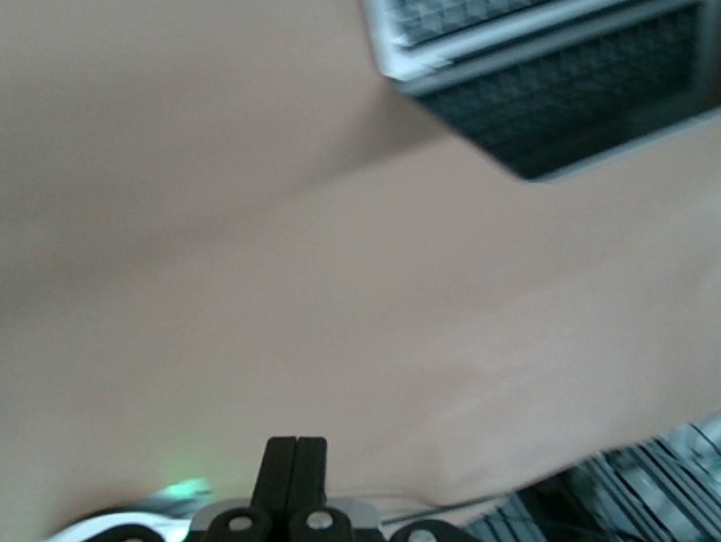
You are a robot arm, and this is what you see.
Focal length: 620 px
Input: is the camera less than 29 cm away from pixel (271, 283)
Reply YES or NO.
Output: NO
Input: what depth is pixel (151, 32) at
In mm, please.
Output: Approx. 409 mm
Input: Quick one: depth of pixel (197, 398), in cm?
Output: Approx. 57.8 cm
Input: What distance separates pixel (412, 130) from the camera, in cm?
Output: Approx. 50.9 cm
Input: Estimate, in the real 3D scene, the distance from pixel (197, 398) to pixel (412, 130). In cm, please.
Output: Approx. 31.2 cm
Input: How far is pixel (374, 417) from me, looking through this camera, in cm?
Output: Approx. 66.3 cm
